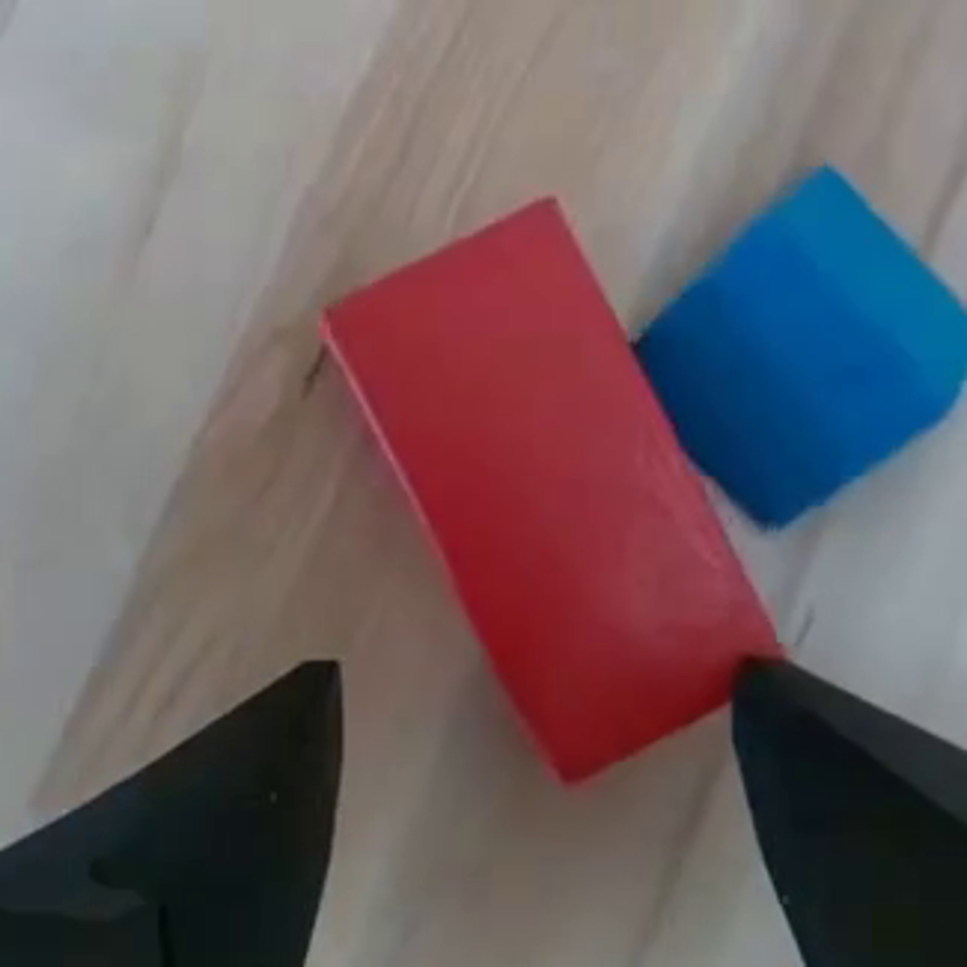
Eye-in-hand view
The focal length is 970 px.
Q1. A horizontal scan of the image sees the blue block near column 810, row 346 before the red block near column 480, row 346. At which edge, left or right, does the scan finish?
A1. Left

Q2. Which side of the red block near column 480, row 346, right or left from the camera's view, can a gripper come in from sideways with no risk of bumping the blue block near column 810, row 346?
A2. Left

